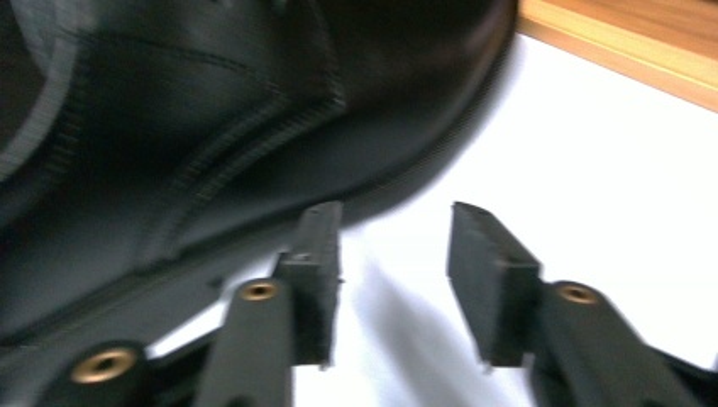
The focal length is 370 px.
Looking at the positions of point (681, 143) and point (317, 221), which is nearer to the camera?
point (317, 221)

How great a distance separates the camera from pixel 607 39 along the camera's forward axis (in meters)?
0.18

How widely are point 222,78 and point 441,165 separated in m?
0.10

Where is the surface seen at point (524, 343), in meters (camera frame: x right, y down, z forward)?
(0.034, 0.028, 0.074)

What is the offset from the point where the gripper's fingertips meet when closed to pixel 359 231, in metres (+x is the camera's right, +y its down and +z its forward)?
(-0.008, 0.003, 0.041)

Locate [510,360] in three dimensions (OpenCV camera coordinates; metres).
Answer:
(0.032, 0.032, 0.076)

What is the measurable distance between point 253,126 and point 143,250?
53 mm

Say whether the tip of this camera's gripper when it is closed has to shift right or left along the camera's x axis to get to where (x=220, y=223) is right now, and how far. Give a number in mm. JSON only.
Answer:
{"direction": "left", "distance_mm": 54}

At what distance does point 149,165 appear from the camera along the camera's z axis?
10.4cm

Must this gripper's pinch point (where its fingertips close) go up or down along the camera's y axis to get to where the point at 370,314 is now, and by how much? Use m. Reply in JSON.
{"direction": "down", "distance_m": 0.032}

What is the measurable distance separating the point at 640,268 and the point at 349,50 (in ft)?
0.42

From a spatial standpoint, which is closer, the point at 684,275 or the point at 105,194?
the point at 105,194

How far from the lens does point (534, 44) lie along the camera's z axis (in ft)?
0.67

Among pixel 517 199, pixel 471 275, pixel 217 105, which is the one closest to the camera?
pixel 471 275

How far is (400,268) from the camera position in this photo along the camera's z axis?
0.14 m

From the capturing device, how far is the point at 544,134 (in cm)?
16.7

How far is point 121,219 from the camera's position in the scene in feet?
0.35

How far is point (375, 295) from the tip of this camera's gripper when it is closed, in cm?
3.6

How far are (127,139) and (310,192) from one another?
0.187 ft

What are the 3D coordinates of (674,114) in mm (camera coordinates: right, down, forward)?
(142, -40, 163)

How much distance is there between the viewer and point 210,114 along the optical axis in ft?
0.35

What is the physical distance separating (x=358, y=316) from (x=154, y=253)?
0.07 meters

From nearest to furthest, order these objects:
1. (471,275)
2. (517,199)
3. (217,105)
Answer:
1. (471,275)
2. (217,105)
3. (517,199)

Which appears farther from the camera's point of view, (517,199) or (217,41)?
(517,199)

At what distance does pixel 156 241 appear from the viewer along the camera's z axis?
0.380 feet

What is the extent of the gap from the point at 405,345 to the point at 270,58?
102mm

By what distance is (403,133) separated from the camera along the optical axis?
5.73 inches
